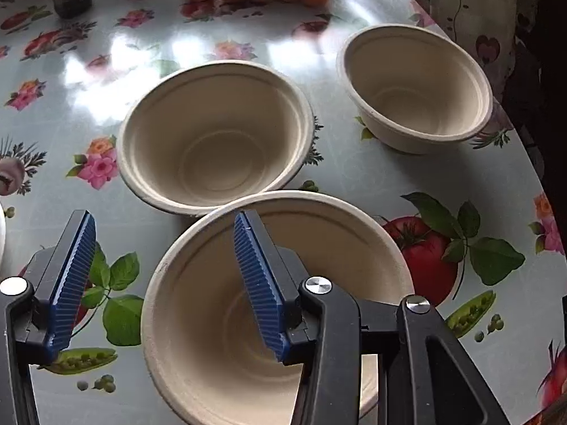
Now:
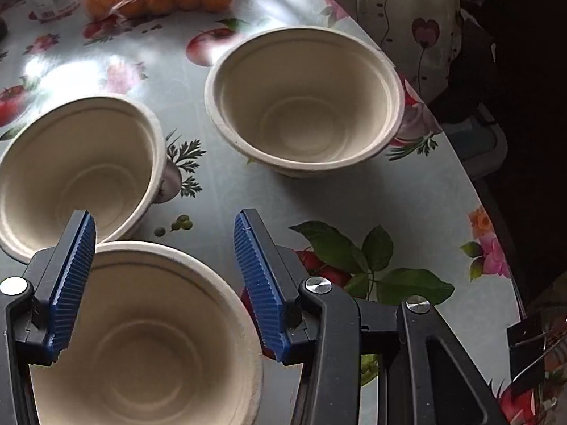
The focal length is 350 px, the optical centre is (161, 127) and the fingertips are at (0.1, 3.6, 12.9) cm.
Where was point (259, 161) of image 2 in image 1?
[380, 135]
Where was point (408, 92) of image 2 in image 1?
[491, 93]
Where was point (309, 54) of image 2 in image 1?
[412, 51]
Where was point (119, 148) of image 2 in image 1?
[248, 115]
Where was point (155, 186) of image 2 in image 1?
[308, 145]
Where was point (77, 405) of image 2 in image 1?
[208, 358]
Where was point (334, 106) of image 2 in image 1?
[429, 98]
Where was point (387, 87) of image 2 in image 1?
[478, 85]
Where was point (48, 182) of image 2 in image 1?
[170, 142]
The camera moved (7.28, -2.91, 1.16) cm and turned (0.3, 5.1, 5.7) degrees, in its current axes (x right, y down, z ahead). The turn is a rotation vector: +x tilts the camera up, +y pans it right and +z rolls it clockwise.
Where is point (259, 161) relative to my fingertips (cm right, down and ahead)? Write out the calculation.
Match in image 1: (380, 135)
Lens distortion: too large to triangulate
Depth ≈ 18.3 cm
Right of the camera ≈ 5.3 cm
Down from the camera ≈ 1.8 cm
From the fingertips = (right, down, depth) - fingertips = (5.3, 1.8, 18.3) - (0.1, 3.6, 12.9) = (5.2, -1.8, 5.4) cm
If I closed now, would that point be between the fingertips? no
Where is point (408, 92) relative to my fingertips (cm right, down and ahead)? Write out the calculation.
Match in image 1: (491, 93)
Lens distortion: too large to triangulate
Depth ≈ 22.0 cm
Right of the camera ≈ 19.0 cm
Down from the camera ≈ -2.7 cm
From the fingertips = (right, down, depth) - fingertips = (19.0, -2.7, 22.0) - (0.1, 3.6, 12.9) = (18.9, -6.3, 9.1) cm
If I closed now, would that point be between the fingertips? no
